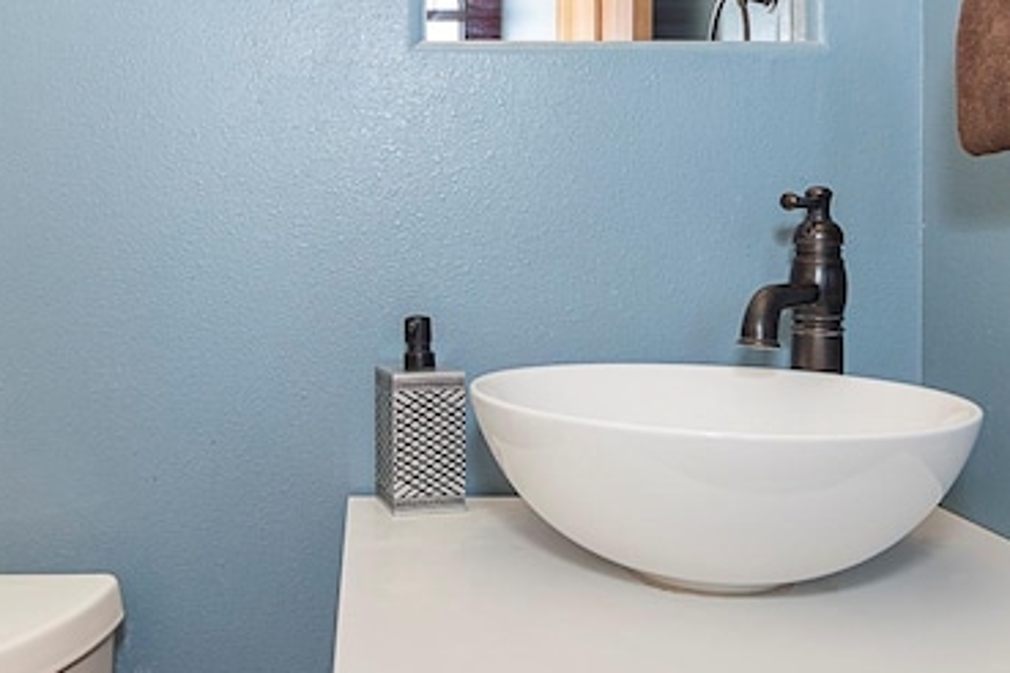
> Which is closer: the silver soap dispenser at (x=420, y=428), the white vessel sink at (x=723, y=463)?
the white vessel sink
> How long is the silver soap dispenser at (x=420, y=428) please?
18 cm
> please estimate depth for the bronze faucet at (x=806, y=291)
141 cm
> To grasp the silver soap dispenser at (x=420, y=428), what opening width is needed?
8 cm
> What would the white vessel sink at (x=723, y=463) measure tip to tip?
34 cm
